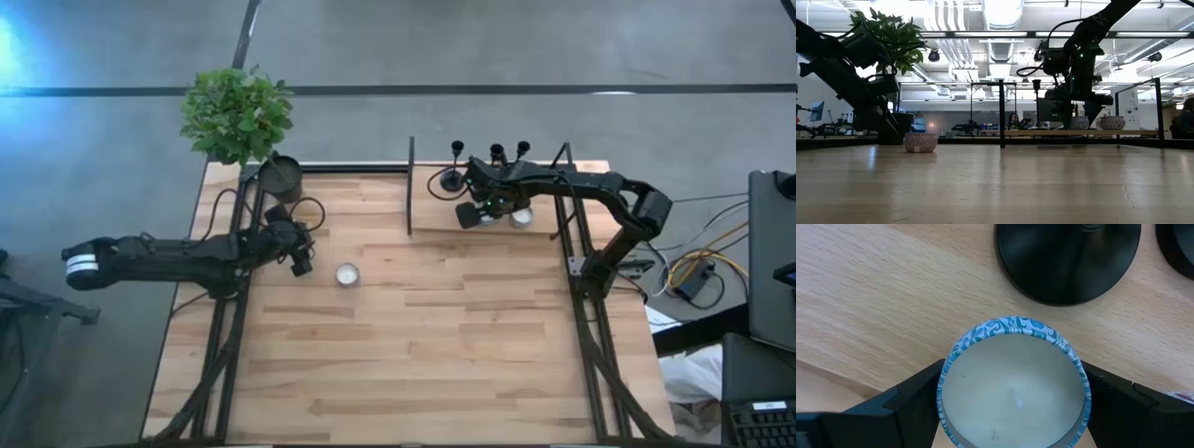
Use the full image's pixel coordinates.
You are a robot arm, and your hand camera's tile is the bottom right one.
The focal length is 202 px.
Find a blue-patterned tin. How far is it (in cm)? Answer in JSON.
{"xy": [1014, 386], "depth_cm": 8.5}
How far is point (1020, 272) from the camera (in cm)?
9.7
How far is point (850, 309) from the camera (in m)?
0.109
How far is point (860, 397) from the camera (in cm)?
16.5
